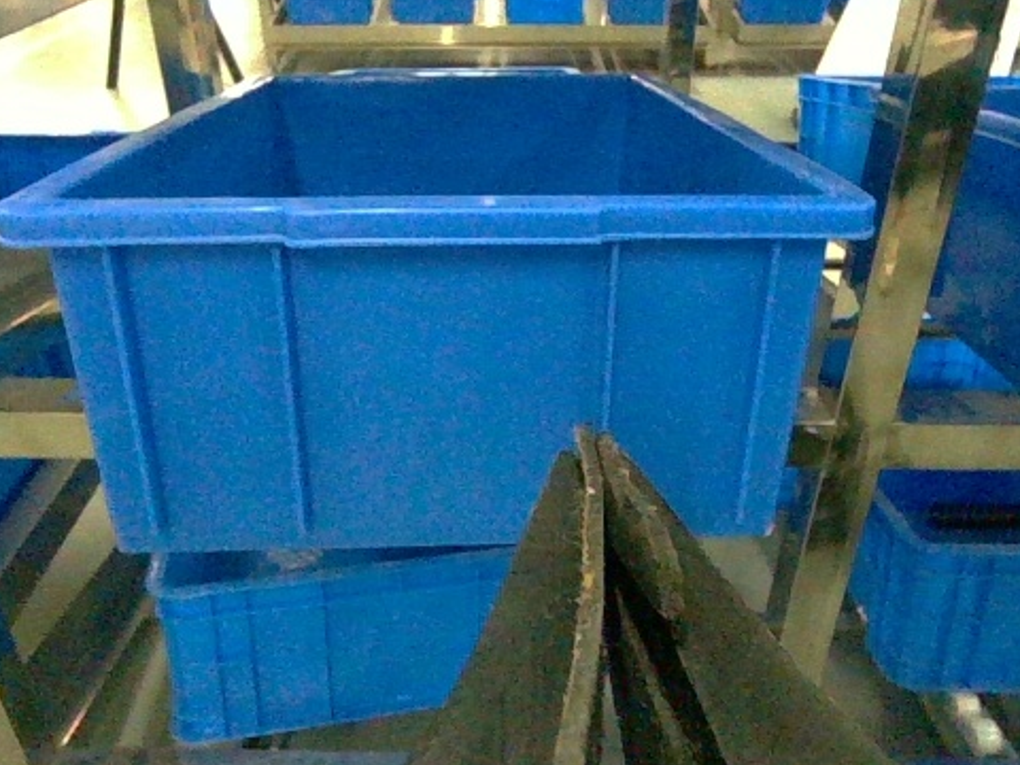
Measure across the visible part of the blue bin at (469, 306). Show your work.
True size: about 30.5 cm
Endpoints: (65, 319), (813, 296)
Apparent size = sqrt((813 - 65)^2 + (319 - 296)^2) = 748 px
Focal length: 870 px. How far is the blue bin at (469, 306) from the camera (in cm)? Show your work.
Depth = focal length * true size / apparent size = 870 * 30.5 / 748 = 35.5 cm
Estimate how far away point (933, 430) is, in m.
0.537
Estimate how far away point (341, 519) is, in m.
0.391
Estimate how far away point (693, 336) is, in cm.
36.3
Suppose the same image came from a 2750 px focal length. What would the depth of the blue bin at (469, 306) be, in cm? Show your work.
Depth = focal length * true size / apparent size = 2750 * 30.5 / 748 = 112.1 cm
